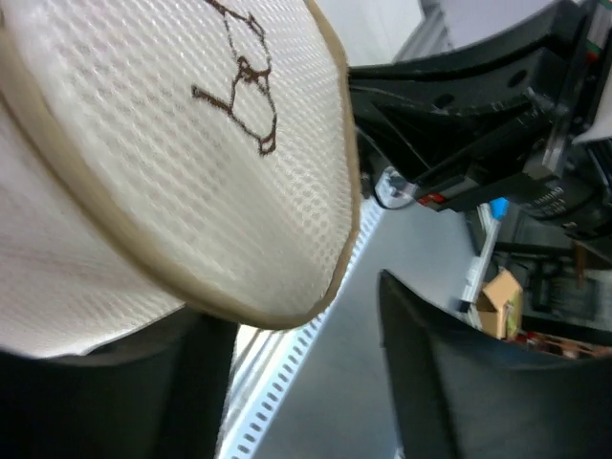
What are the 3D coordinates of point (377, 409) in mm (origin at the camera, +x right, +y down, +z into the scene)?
(101, 273, 569)

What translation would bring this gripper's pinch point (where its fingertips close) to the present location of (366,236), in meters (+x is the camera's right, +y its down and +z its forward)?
(0.077, -0.011, 0.361)

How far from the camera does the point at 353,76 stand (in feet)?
0.663

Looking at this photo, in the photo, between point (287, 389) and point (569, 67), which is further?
point (287, 389)

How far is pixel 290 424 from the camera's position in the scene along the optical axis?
16.47 inches

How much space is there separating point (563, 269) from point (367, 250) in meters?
3.963

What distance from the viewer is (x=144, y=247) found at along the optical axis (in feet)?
0.319

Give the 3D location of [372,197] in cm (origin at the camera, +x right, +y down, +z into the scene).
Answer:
(8.3, -4.6, 51.2)

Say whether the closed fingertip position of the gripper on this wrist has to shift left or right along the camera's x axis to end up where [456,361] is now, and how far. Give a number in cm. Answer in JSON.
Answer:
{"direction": "right", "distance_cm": 2.8}

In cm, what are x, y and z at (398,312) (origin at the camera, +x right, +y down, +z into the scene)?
(2.6, 2.4, 11.3)

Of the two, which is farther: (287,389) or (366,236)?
(366,236)

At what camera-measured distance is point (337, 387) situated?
48.2cm

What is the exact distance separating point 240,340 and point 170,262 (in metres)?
0.273

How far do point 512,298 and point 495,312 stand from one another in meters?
0.234

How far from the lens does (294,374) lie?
416 mm

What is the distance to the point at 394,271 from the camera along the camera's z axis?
0.578 m

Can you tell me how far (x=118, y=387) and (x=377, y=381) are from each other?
0.560 m

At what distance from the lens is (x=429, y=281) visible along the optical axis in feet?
2.251

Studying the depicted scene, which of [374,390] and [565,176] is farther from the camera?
[374,390]

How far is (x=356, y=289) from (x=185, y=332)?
1.395 feet

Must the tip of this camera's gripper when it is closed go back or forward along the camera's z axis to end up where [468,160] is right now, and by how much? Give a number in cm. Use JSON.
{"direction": "forward", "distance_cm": 2.9}

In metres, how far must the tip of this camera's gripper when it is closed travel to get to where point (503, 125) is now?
0.100

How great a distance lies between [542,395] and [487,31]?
0.757 metres

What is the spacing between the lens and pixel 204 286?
0.107 m

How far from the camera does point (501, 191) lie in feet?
0.574

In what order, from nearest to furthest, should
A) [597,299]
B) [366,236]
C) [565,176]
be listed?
[565,176] < [366,236] < [597,299]

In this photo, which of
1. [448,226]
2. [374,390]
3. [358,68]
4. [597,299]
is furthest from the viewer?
[597,299]
